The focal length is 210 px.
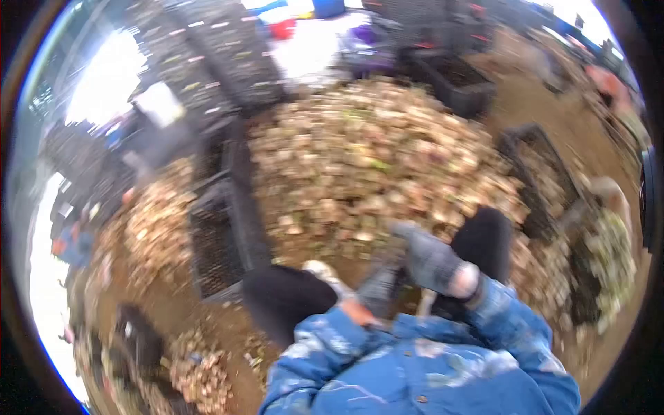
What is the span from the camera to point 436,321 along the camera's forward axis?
37.4cm

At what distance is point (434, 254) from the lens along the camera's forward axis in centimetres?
27.5

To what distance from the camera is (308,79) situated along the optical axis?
1.22 m

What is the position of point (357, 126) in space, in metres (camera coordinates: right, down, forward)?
(0.080, -0.262, 0.718)

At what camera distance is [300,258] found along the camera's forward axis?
0.87 metres

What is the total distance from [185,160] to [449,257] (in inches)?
55.49

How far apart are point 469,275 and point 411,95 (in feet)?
2.73

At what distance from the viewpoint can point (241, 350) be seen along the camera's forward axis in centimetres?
71.2

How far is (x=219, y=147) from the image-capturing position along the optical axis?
108.0 cm

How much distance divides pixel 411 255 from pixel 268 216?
765 mm

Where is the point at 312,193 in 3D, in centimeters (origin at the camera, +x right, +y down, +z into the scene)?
(-9.0, -2.8, 86.8)

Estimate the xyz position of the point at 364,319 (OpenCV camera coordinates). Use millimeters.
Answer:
(45, 176, 276)

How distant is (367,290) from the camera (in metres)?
0.29

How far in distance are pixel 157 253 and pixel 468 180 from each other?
5.653ft

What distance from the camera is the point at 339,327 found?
27.7 cm

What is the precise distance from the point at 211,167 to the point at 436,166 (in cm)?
112.5

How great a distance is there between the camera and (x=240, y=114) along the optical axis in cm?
107.4
